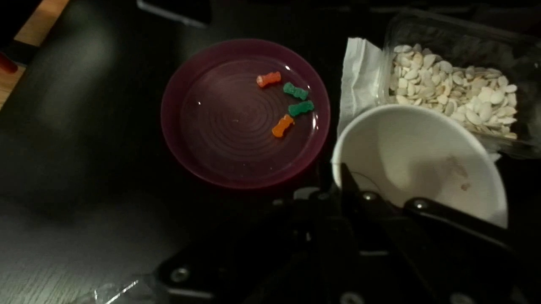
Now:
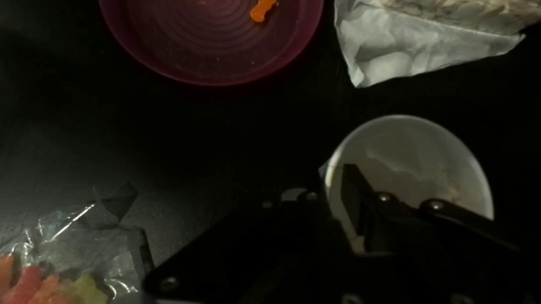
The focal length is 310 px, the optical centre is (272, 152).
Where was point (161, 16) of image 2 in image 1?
[204, 130]
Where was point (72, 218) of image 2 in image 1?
[120, 291]
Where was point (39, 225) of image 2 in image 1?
[95, 292]
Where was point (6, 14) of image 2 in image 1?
[93, 126]
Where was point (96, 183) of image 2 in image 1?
[140, 262]
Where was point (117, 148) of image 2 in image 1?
[160, 234]
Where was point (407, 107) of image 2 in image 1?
hidden
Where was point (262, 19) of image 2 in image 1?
[281, 135]
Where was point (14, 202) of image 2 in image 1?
[76, 274]
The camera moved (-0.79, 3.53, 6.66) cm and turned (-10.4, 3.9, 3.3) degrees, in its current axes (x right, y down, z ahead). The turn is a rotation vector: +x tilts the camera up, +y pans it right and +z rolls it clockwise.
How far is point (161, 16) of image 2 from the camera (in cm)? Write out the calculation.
In image 1: (204, 130)
Lens distortion: small
Corrected for the turn = (204, 130) rotated by (10.4, -3.9, -3.3) degrees = (176, 76)
Disparity in y = 76 - 16 = 60 px
Pixels from centre = 76 - 152 = -76 px
Depth = (focal length · move down - pixels from centre · move ahead) / disparity = (310 · 3.53 - (-76) · 6.66) / 60 = (1094.3 - (-506.16)) / 60 = 1600.46 / 60 = 26.7 cm
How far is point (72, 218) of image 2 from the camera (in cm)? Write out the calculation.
In image 1: (120, 291)
Lens distortion: small
Corrected for the turn = (120, 291) rotated by (10.4, -3.9, -3.3) degrees = (110, 240)
Disparity in x = 110 - 72 = 38 px
Pixels from centre = 110 - 272 = -162 px
Depth = (focal length · move right - pixels from centre · move ahead) / disparity = (310 · (-0.79) - (-162) · 6.66) / 38 = (-244.9 - (-1078.92)) / 38 = 834.02 / 38 = 21.9 cm
